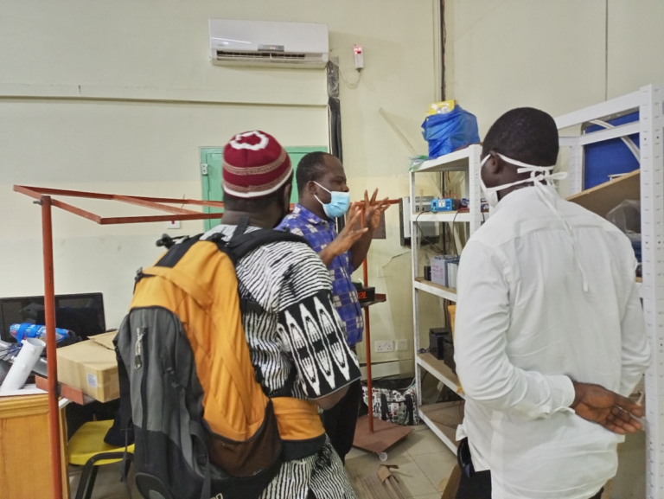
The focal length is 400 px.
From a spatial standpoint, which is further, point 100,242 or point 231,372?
point 100,242

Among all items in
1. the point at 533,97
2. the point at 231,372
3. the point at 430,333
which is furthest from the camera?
the point at 430,333

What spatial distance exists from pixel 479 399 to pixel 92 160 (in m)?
2.86

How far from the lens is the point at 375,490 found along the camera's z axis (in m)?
2.11

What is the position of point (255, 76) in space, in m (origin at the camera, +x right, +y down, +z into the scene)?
(-0.56, -1.27, 2.94)

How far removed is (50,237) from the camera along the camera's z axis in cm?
136

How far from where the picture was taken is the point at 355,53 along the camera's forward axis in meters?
3.01

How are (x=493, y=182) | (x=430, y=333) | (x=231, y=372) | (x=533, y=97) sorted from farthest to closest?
1. (x=430, y=333)
2. (x=533, y=97)
3. (x=493, y=182)
4. (x=231, y=372)

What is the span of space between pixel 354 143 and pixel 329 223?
148cm

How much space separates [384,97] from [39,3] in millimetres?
2413

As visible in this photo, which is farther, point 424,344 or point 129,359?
point 424,344

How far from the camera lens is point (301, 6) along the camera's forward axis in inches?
116

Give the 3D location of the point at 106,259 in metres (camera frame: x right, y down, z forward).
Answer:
(-1.58, 0.07, 2.82)

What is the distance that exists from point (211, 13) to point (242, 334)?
9.35ft

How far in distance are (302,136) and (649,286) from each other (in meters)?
2.39

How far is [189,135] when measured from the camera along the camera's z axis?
2.88m

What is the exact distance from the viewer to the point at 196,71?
2.84 meters

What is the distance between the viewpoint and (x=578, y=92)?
6.61 ft

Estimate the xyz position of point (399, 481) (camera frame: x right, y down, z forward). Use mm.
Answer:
(364, 1258, 2178)

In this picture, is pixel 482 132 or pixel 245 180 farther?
pixel 482 132

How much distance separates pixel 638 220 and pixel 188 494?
1.62 meters

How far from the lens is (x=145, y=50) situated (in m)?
2.77

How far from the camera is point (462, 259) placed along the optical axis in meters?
0.96
